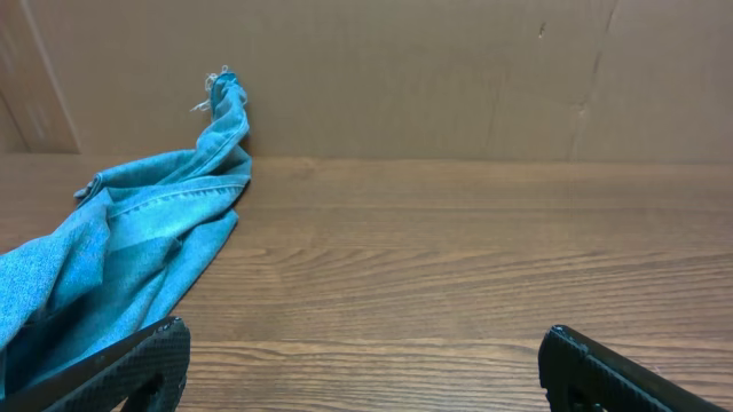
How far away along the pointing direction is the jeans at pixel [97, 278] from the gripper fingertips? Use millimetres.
131
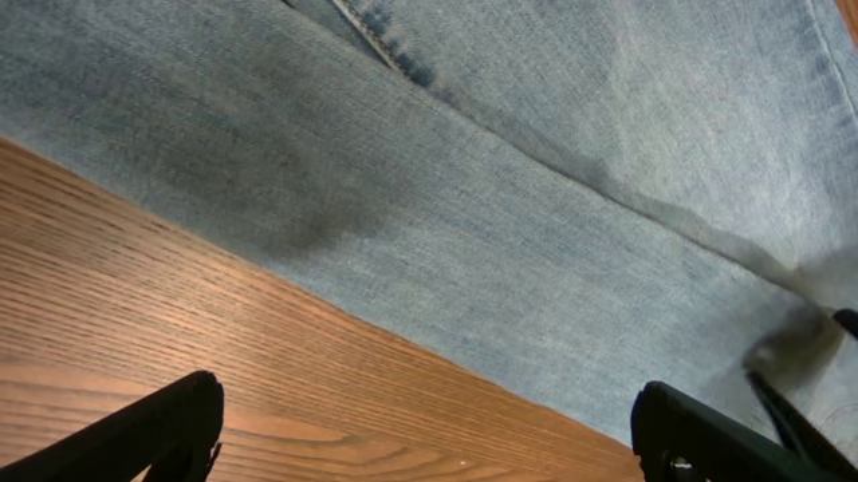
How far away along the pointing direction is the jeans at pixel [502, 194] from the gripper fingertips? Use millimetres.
116
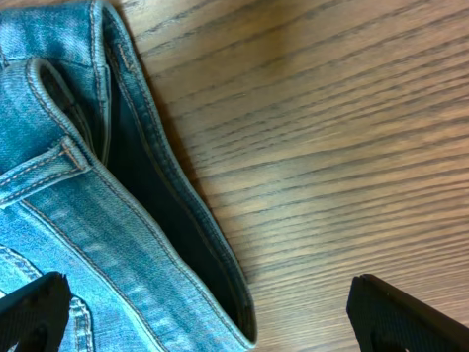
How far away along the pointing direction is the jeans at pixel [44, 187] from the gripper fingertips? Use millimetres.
27
